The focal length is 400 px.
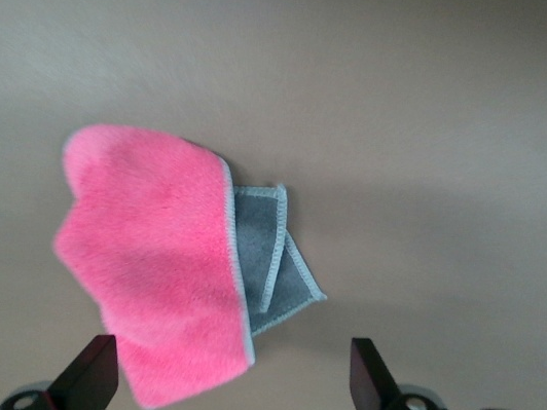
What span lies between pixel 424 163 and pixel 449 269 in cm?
7.4

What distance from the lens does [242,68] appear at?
24.2 centimetres

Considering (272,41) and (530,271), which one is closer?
(272,41)

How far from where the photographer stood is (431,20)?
9.39 inches

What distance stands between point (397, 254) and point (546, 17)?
16.8 cm

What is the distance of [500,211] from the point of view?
261mm

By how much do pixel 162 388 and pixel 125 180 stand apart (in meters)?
0.140

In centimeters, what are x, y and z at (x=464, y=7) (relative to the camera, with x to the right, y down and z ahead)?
(11.4, -11.8, 23.7)

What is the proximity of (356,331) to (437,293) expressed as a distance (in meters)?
0.061

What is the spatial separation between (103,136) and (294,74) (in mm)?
120

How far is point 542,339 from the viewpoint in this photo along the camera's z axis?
0.278m

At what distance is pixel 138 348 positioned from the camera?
0.254m

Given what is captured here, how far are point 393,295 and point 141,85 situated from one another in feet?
0.700

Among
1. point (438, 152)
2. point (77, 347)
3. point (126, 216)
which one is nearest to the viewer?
point (126, 216)

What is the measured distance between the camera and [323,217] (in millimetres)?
261

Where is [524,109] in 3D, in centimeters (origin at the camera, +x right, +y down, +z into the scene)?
(15.6, -6.0, 24.9)

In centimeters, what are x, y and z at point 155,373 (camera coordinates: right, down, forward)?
(-7.7, 11.0, 25.8)

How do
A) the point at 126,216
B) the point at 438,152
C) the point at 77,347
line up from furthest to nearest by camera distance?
the point at 77,347 > the point at 438,152 > the point at 126,216

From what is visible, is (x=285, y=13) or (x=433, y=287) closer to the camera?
(x=285, y=13)

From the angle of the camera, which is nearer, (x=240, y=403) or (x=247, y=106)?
(x=247, y=106)

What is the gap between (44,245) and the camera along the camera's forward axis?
10.25 inches

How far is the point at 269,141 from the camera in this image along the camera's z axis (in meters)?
0.251

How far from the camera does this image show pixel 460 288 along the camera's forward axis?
0.270 meters
